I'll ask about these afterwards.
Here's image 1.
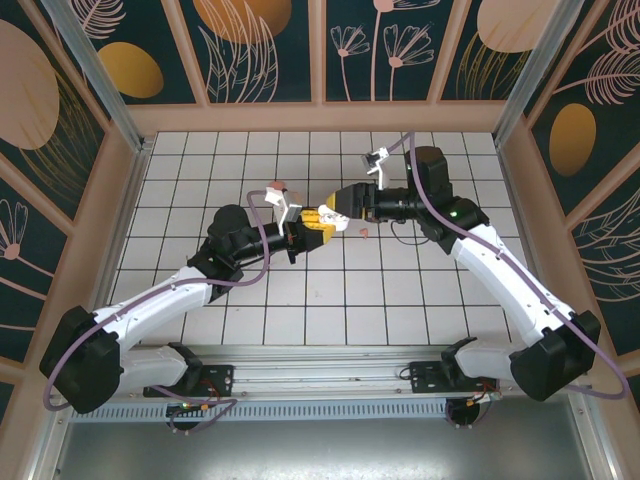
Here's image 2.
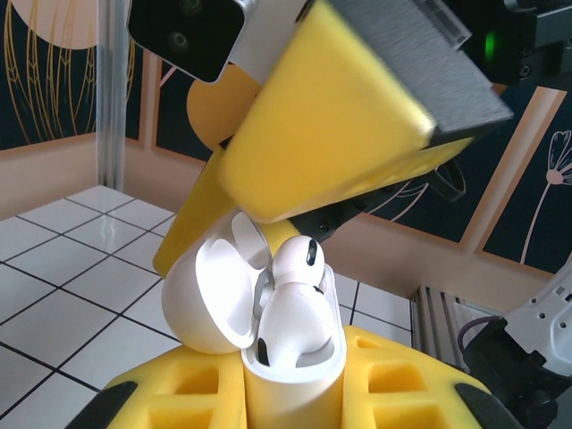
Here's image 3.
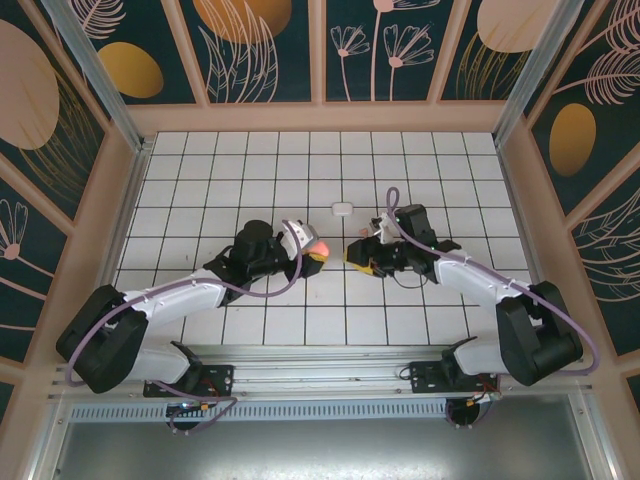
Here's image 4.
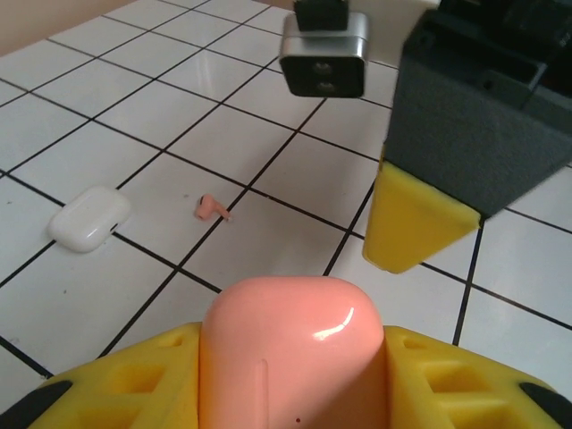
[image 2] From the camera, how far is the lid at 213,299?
0.064 m.
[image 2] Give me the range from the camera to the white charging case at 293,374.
0.064 m.
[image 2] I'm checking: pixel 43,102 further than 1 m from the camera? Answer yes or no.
No.
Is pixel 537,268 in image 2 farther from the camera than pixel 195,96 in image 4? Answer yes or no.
Yes.
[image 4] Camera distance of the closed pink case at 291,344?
0.075 m.
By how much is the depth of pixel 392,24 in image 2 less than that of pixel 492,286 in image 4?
0.197 m.
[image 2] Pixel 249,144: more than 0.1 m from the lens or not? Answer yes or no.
No.
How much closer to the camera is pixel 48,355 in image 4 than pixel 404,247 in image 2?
0.478 m.
